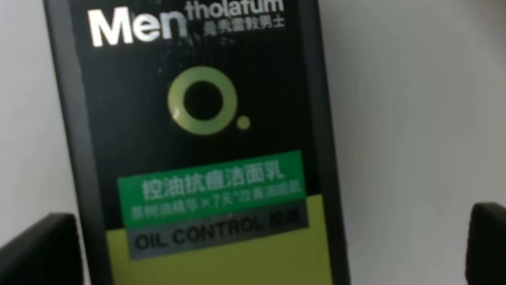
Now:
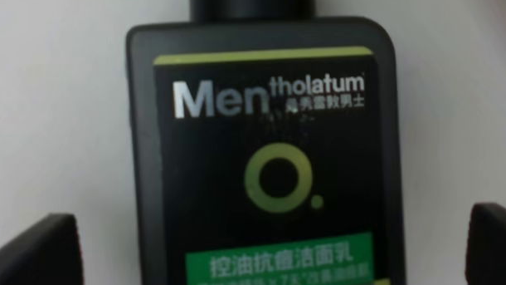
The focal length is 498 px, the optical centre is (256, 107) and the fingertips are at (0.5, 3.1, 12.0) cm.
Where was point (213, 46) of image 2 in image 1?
out of view
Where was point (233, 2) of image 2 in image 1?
out of view
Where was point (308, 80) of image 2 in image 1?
[224, 2]
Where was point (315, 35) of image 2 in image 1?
out of view
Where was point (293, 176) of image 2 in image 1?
[217, 98]
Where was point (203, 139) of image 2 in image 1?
[123, 66]
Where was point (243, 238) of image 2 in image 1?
[173, 161]
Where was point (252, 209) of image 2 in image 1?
[179, 132]
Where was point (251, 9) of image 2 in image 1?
out of view
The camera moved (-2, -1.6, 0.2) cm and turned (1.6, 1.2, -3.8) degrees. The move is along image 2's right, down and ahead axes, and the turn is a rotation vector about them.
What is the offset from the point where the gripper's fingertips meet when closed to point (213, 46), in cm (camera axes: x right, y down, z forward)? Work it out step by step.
Same point in image 1: out of view, so can't triangulate
Depth by eye ≈ 10.8 cm
Right of the camera = (x − centre x) × depth ÷ focal length = (213 − 256) × 10.8 ÷ 498 = -0.9 cm
Down from the camera = (y − centre y) × depth ÷ focal length = (46 − 107) × 10.8 ÷ 498 = -1.3 cm
Offset = (right, down, depth) − fingertips = (-0.9, -1.3, 10.8) − (0.5, 3.1, 12.0) = (-1.4, -4.4, -1.2) cm
Is that point where the fingertips would close? no
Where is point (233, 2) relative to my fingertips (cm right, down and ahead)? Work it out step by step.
Same point in image 1: out of view, so can't triangulate
Depth by eye ≈ 11.4 cm
Right of the camera = (x − centre x) × depth ÷ focal length = (233 − 256) × 11.4 ÷ 498 = -0.5 cm
Down from the camera = (y − centre y) × depth ÷ focal length = (2 − 107) × 11.4 ÷ 498 = -2.4 cm
Offset = (right, down, depth) − fingertips = (-0.5, -2.4, 11.4) − (0.5, 3.1, 12.0) = (-1.0, -5.5, -0.6) cm
Is that point where the fingertips would close? no
